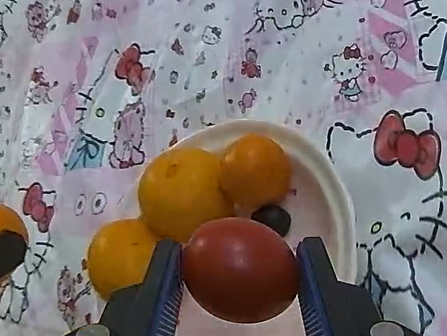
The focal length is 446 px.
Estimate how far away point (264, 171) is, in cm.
25.2
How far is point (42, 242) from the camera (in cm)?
36.5
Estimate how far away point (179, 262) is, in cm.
11.5
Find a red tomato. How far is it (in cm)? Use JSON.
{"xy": [240, 270], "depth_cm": 10.9}
